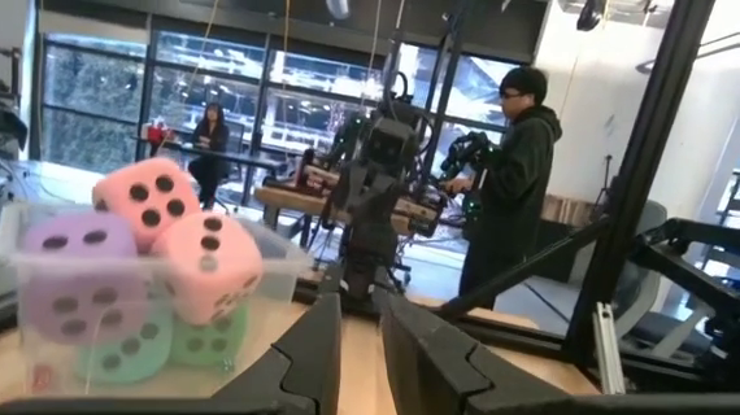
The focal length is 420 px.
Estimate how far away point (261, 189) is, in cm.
204.6
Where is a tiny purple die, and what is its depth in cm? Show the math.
Location: (86, 305)
Opposite edges: (83, 213), (83, 343)
Size in the image = 343 - 213 = 130 px
Real size ~ 10.3 cm
Depth = focal length * real size / size in the image = 420 * 10.3 / 130 = 33.3 cm
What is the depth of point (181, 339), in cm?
36.8
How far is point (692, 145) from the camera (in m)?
3.38
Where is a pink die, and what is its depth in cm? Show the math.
Location: (208, 245)
Opposite edges: (187, 218), (232, 309)
Size in the image = sqrt((232 - 187)**2 + (309 - 218)**2) = 102 px
Real size ~ 9.6 cm
Depth = focal length * real size / size in the image = 420 * 9.6 / 102 = 39.5 cm
